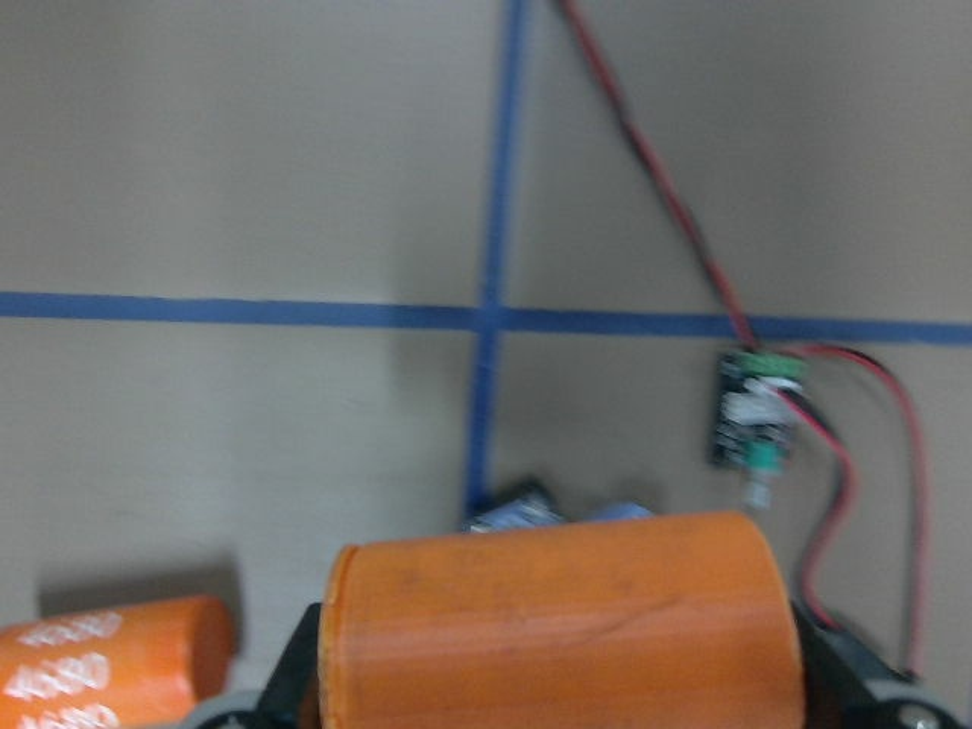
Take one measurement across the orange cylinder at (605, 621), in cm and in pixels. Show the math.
Physical size ≈ 7.7 cm
Edges: (322, 621), (792, 621)
Size in pixels = 792 - 322 = 470 px
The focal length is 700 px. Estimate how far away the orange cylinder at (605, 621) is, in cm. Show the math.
Depth = focal length * physical size / size in pixels = 700 * 7.7 / 470 = 11.5 cm
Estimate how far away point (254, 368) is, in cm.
28.9
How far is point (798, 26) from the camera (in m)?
0.287
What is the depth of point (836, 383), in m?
0.302
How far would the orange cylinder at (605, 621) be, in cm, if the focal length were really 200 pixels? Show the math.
Depth = focal length * physical size / size in pixels = 200 * 7.7 / 470 = 3.3 cm
